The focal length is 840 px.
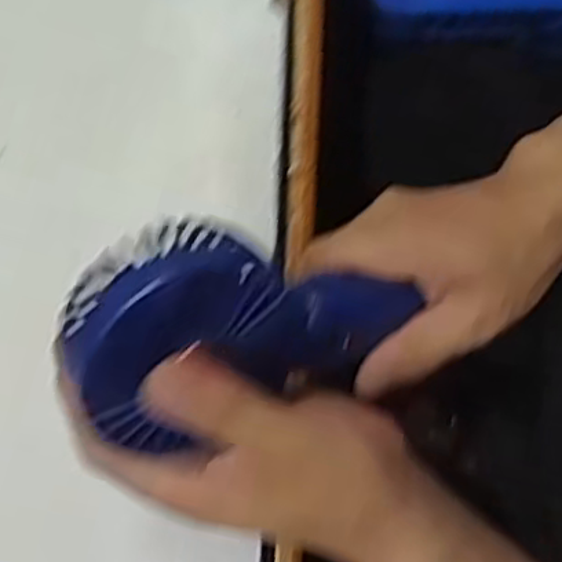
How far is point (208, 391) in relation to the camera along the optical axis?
303 millimetres

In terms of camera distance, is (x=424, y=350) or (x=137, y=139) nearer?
(x=424, y=350)

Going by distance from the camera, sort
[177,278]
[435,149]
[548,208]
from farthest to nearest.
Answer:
[435,149]
[548,208]
[177,278]

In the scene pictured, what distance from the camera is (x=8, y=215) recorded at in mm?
456

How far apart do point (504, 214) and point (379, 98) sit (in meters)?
0.235

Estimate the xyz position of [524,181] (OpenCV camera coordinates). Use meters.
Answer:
(0.116, -0.047, 0.394)

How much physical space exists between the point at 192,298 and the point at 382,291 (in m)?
0.099

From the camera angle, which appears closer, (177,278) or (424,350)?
(177,278)

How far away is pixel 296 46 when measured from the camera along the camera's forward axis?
473mm

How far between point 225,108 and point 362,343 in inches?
6.51

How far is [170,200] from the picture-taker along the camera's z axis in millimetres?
455

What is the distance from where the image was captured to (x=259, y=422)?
1.009 ft

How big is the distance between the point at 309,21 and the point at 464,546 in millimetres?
291

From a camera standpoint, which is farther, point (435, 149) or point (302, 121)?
point (435, 149)

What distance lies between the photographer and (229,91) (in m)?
0.458

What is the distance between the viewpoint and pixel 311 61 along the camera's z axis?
1.583 ft

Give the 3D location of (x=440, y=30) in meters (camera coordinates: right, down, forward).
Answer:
(0.143, -0.224, 0.726)

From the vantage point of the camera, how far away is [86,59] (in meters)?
0.468

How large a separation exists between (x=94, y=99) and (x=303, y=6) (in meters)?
0.132

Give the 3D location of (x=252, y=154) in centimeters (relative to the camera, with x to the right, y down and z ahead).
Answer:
(-1.5, -6.8, 45.1)

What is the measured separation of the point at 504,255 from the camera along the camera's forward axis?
359 millimetres

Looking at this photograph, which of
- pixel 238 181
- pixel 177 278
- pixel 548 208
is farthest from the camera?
pixel 238 181

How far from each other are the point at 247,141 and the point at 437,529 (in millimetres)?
217
